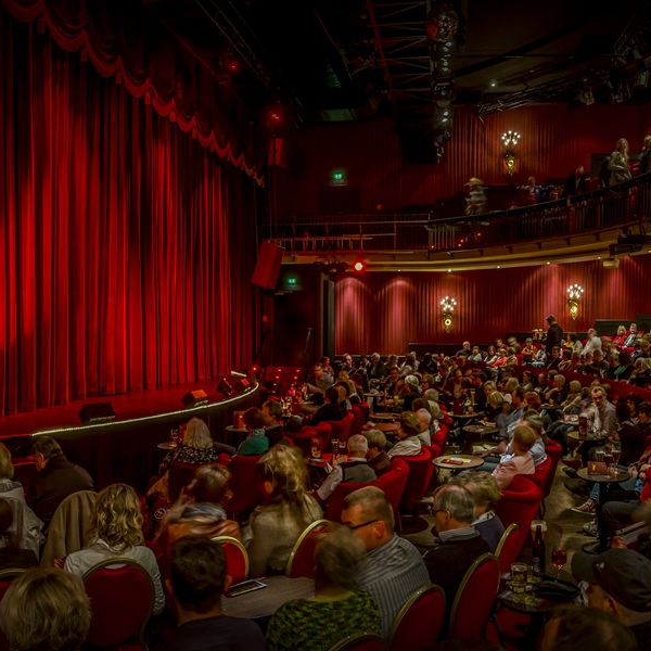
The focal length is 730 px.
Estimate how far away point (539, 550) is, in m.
4.41
